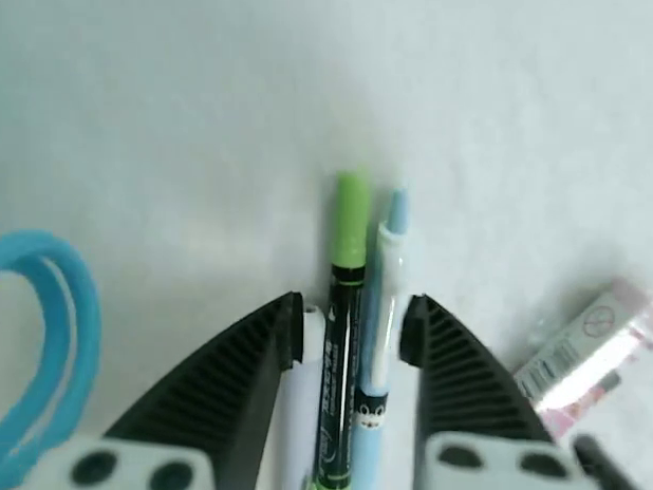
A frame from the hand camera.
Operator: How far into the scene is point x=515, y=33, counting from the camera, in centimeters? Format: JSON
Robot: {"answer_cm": 13.6}
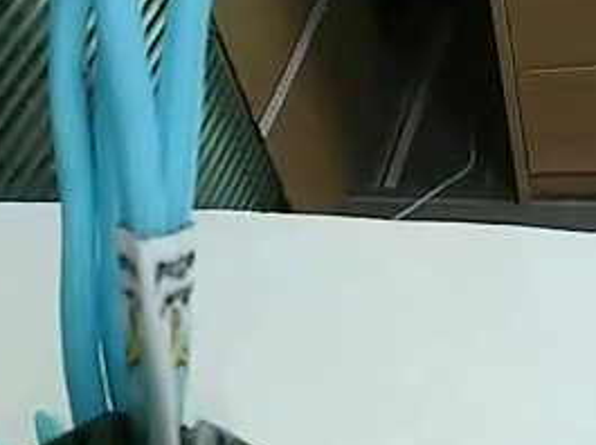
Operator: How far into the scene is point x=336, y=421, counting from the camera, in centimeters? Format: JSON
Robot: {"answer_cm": 49.3}
